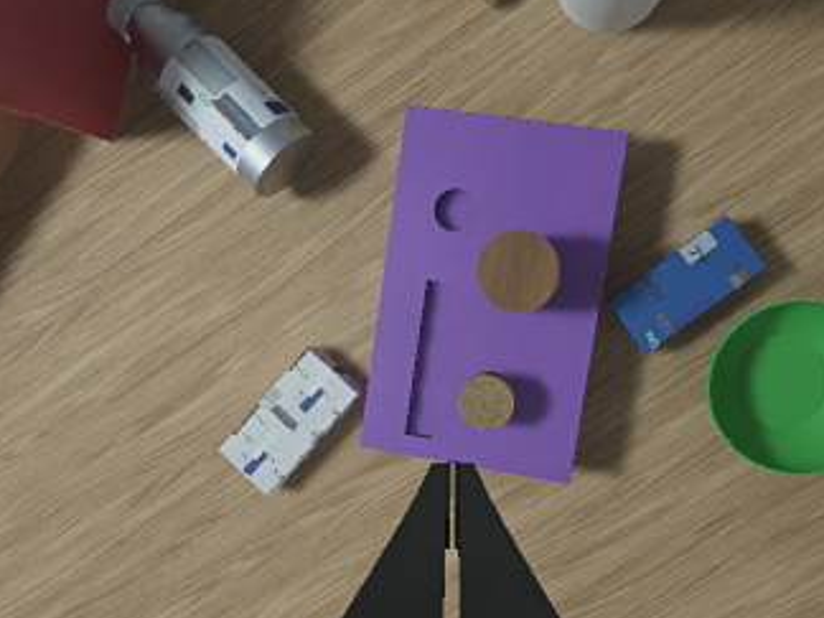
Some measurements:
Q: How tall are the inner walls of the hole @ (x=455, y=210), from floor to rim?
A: 0.8 cm.
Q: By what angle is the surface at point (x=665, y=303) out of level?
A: 0 deg.
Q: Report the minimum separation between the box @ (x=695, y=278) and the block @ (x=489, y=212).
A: 0.5 cm.
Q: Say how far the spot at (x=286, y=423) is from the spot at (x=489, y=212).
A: 17.2 cm.
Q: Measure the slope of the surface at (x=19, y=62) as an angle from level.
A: 90 deg.
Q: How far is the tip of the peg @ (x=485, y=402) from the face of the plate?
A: 2.0 cm.
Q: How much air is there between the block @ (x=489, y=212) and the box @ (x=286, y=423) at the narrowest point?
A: 0.9 cm.
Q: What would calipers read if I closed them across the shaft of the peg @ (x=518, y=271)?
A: 4.0 cm.
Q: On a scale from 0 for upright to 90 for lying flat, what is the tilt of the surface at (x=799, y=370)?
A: 90 deg.
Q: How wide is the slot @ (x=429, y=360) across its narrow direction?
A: 1.6 cm.
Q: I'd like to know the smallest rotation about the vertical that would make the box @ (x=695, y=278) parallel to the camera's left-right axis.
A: 38 deg.
